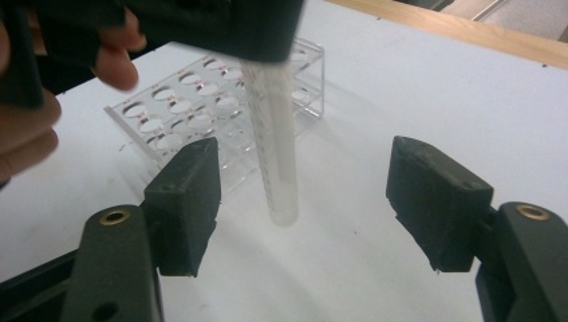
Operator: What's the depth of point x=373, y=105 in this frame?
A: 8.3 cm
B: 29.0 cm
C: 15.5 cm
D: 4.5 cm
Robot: B
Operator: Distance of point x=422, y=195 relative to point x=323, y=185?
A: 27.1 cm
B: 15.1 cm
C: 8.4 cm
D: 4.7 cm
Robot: B
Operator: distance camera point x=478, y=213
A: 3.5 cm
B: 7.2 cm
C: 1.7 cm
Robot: B
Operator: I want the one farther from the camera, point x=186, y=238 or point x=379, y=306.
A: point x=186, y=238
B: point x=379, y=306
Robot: B
